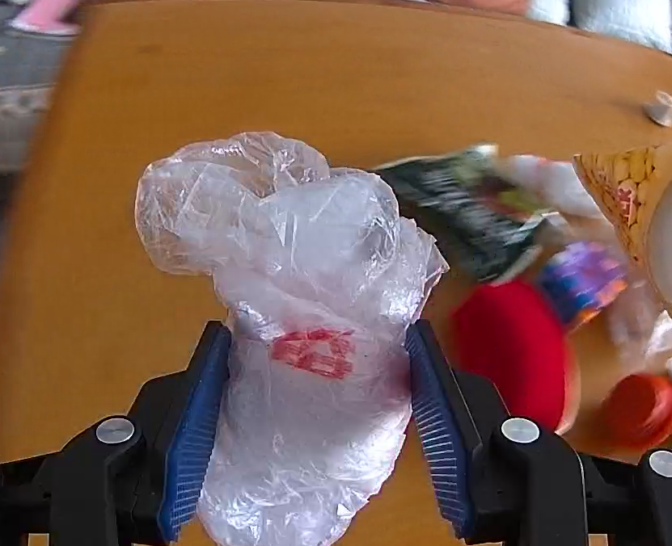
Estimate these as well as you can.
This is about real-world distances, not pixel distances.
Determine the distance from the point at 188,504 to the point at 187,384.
About 2.4 cm.
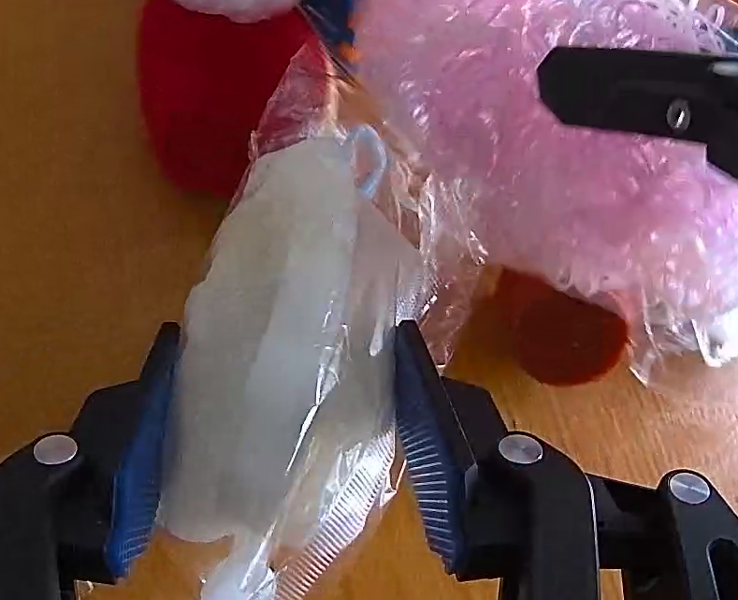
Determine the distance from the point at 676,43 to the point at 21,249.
About 18.8 cm.
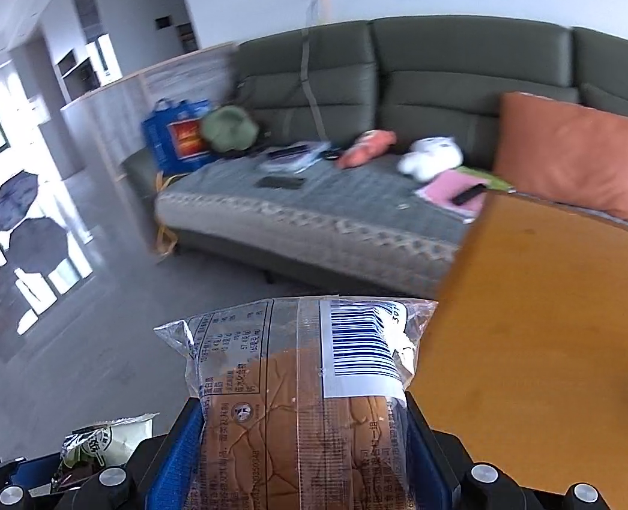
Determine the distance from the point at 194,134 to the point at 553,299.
About 160.2 cm.
